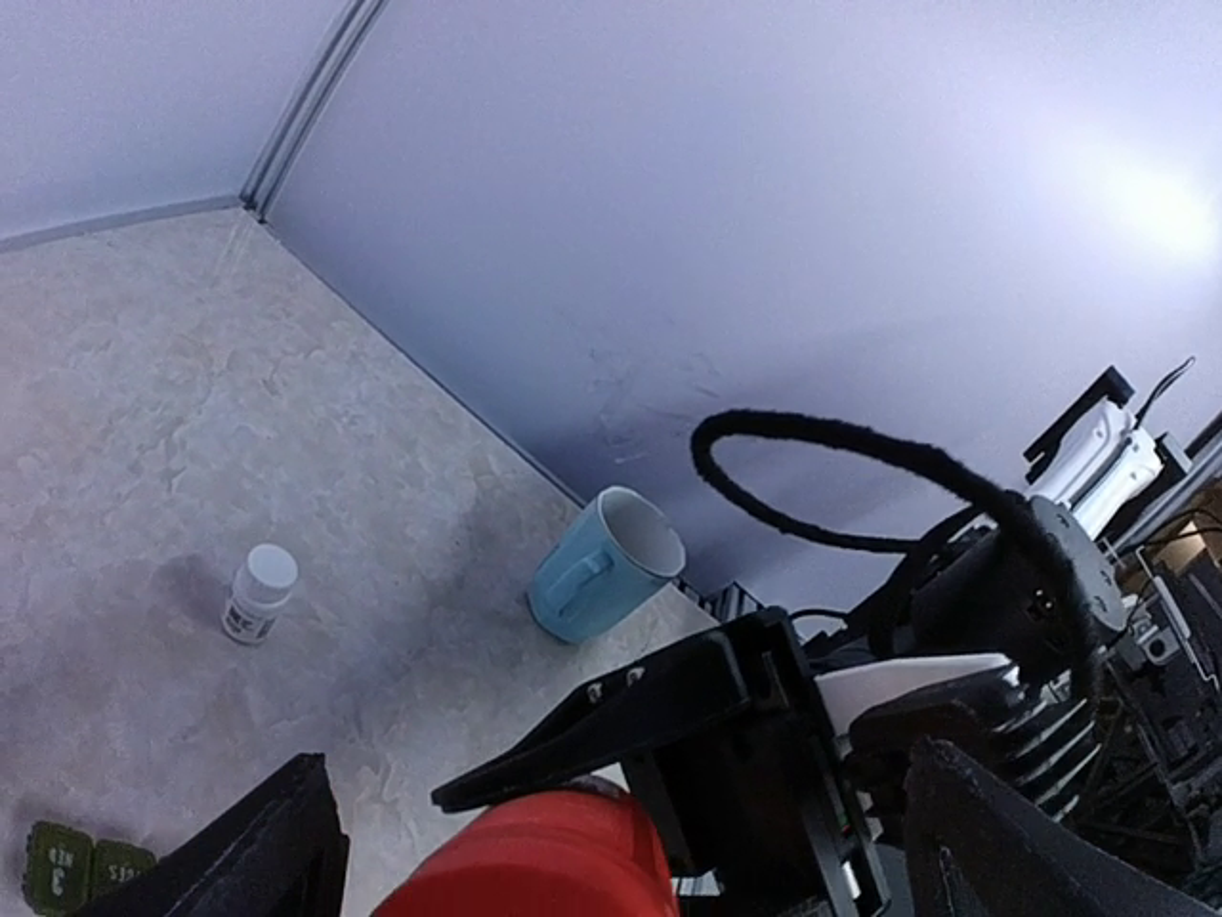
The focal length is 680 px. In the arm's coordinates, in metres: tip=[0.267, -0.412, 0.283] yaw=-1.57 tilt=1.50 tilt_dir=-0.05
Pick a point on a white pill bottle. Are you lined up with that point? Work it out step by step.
White pill bottle: at (264, 581)
Spot straight below the gripper: (571, 825)
Error right in the picture: about -0.072 m
Error up in the picture: about 0.182 m
Picture right, in the arm's axes = (cos(yaw), sin(yaw)) = (cos(-1.57), sin(-1.57)) = (0.001, -1.000)
Picture up, in the arm's axes = (-sin(yaw), cos(yaw)) = (1.000, 0.001)
Move = error right * picture right + error up * picture up = -0.072 * (0.001, -1.000) + 0.182 * (1.000, 0.001) = (0.182, 0.072) m
Goal = tip + move = (0.267, -0.412) + (0.182, 0.072) = (0.449, -0.340) m
Length of the move = sqrt(0.182^2 + 0.072^2) = 0.196 m
Lined up (within 0.02 m)? 0.196 >= 0.02, so no
